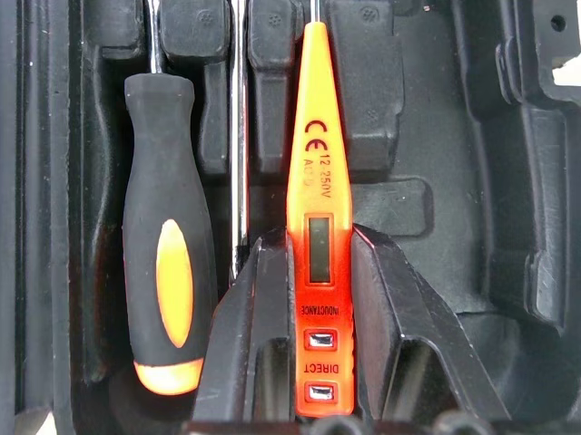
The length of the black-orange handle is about 3.2 in.
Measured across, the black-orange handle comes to 0.8 in.
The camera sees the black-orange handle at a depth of 3.4 in.
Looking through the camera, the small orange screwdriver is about 3.6 in away.
